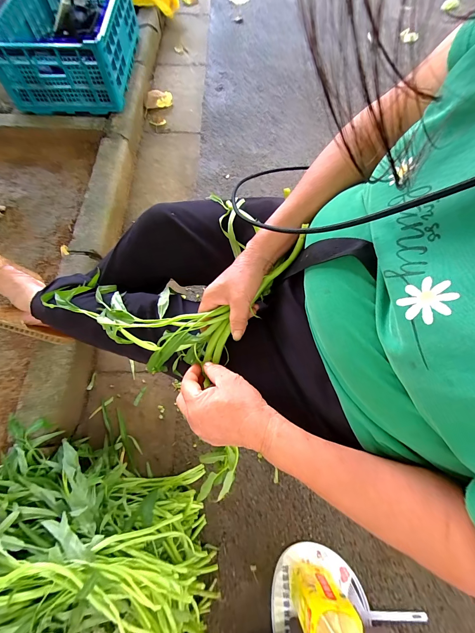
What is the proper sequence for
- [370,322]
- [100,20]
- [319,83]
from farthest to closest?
1. [319,83]
2. [100,20]
3. [370,322]

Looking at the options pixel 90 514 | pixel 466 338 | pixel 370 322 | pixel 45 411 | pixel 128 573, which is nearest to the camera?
pixel 466 338

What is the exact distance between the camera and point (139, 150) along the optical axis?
3.516 feet

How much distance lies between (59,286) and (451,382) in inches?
25.19

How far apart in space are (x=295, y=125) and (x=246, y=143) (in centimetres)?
26.5

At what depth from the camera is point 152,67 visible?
1316 mm

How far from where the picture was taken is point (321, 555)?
0.660 m

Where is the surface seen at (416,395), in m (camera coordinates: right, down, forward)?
(0.138, 0.060, 0.220)

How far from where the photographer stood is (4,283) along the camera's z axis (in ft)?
1.898

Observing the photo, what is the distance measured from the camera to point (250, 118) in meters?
1.218

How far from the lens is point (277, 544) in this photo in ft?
2.185

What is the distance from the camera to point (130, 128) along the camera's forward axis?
102.6 cm

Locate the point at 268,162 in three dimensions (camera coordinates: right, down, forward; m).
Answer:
(0.128, -0.642, 1.087)

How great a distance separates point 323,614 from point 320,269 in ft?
1.961

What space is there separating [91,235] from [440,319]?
893 mm

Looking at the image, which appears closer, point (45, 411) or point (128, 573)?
point (128, 573)

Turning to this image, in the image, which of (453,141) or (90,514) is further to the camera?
(90,514)

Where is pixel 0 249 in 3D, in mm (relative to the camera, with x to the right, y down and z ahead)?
(-790, -226, 856)

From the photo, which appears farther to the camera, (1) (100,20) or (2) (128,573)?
(1) (100,20)

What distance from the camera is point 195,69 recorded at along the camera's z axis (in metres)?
1.396

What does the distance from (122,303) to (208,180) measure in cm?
78.6

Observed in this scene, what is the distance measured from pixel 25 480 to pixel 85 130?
44.41 inches

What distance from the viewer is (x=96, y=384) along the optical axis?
76.6 cm
